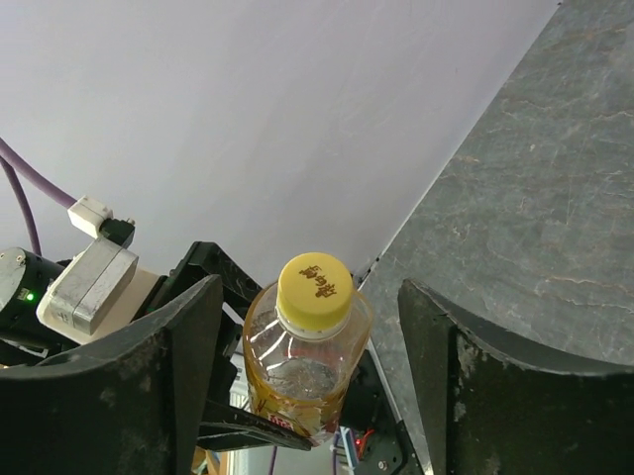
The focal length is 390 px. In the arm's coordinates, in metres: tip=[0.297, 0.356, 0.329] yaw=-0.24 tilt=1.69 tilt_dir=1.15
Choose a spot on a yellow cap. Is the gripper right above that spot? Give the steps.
Yellow cap: pixel (315, 289)
Where the gripper would land: (310, 284)
Error right in the picture: about -0.001 m
Error up in the picture: about 0.000 m
Picture right, in the arm's axes = (cos(yaw), sin(yaw)) = (cos(-0.24), sin(-0.24)) = (0.971, -0.238)
Picture up, in the arm's axes = (-sin(yaw), cos(yaw)) = (0.238, 0.971)
Move = error right * picture right + error up * picture up = -0.001 * (0.971, -0.238) + 0.000 * (0.238, 0.971) = (-0.001, 0.000) m
New position = tip + move = (0.297, 0.356) + (-0.001, 0.000) = (0.296, 0.356) m
Distance to move = sqrt((-0.001)^2 + 0.000^2) = 0.001 m
Lined up (within 0.02 m)? 0.001 < 0.02, so yes
